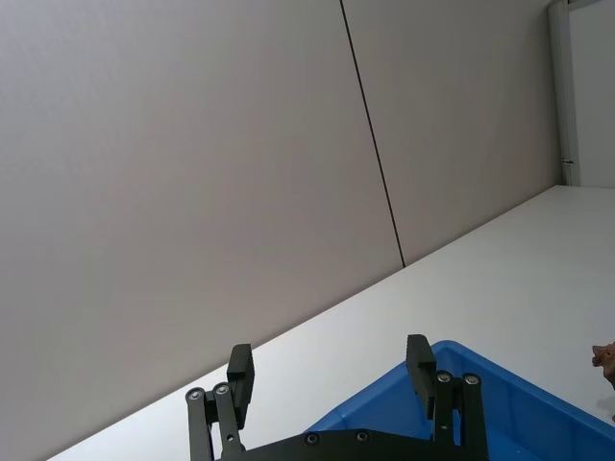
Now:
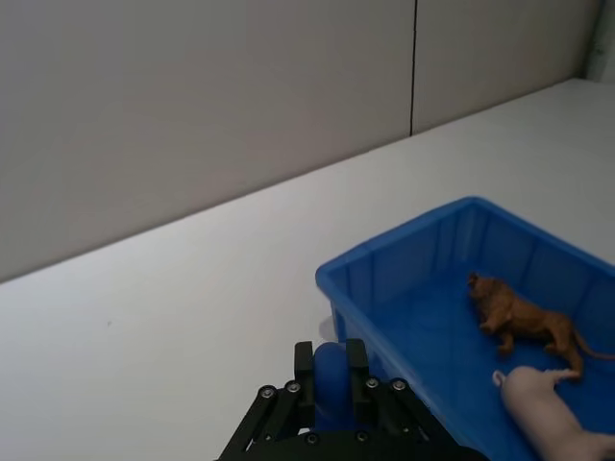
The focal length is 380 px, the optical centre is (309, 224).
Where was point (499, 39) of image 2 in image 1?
[467, 169]
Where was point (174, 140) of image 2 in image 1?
[171, 312]
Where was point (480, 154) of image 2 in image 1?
[471, 278]
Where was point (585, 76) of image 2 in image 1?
[566, 183]
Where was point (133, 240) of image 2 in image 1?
[134, 415]
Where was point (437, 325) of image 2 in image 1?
out of view
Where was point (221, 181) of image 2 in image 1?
[220, 342]
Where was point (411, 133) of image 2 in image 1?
[404, 265]
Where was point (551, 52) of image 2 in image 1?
[523, 169]
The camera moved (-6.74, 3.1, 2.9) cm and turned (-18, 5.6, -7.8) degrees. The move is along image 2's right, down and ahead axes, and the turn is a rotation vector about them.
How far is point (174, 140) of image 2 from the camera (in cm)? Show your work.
Same point in image 1: (171, 312)
Lens distortion: small
Corrected for the turn = (171, 312) rotated by (18, -5.6, 7.8) degrees = (127, 170)
Shift in x = 127 - 174 = -47 px
Pixels from centre = 127 - 309 = -182 px
Depth = (focal length * move right - pixels from centre * move ahead) / shift = (380 * (-6.74) - (-182) * 2.9) / (-47) = (-2561.2 - (-527.8)) / (-47) = -2033.4 / (-47) = 43.3 cm
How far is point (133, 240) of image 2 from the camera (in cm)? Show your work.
Same point in image 1: (134, 415)
Lens distortion: small
Corrected for the turn = (134, 415) rotated by (18, -5.6, 7.8) degrees = (89, 262)
Shift in x = 89 - 133 = -44 px
Pixels from centre = 89 - 309 = -220 px
Depth = (focal length * move right - pixels from centre * move ahead) / shift = (380 * (-6.74) - (-220) * 2.9) / (-44) = (-2561.2 - (-638)) / (-44) = -1923.2 / (-44) = 43.7 cm
